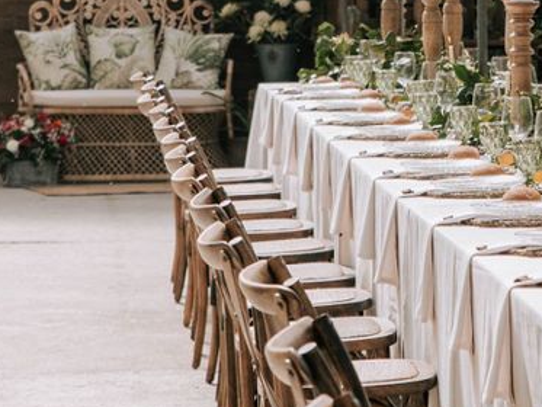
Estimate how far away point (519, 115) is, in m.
6.152
